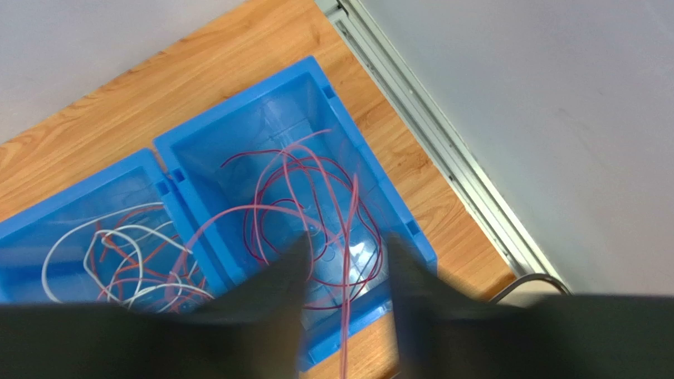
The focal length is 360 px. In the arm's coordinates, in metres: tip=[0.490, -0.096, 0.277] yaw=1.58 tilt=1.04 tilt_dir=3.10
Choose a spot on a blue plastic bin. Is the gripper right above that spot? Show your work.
Blue plastic bin: pixel (364, 166)
Spot straight below the gripper: (330, 251)
Gap right in the image ≈ 0.028 m
Gap up in the image ≈ 0.073 m
Image right, in the arm's axes = (cos(yaw), sin(yaw)) = (cos(1.58), sin(1.58)) = (-0.009, 1.000)
Image up, in the arm's axes = (-sin(yaw), cos(yaw)) = (-1.000, -0.009)
Move = gap right × image right + gap up × image up = 0.028 × (-0.009, 1.000) + 0.073 × (-1.000, -0.009) = (-0.073, 0.027) m
Target = tip + move = (0.490, -0.096) + (-0.073, 0.027) = (0.417, -0.069) m
Length of the move = √((-0.073)² + 0.027²) = 0.078 m
Lined up (within 0.02 m)? 0.078 ≥ 0.02, so no
